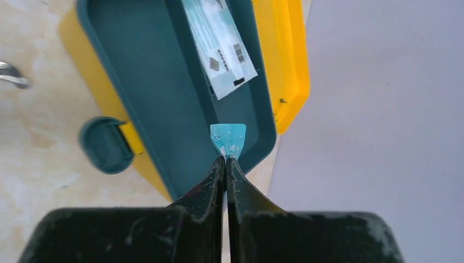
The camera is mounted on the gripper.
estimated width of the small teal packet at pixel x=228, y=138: 2.0 cm
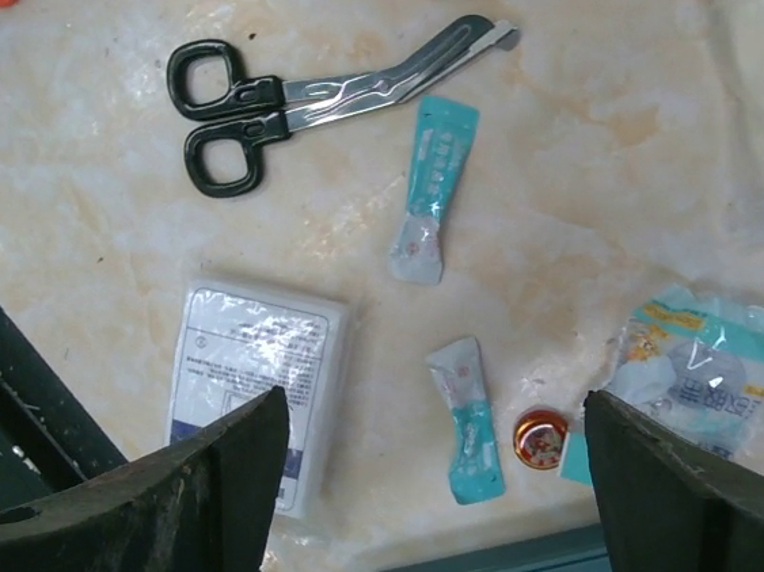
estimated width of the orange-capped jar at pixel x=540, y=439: 2.2 cm
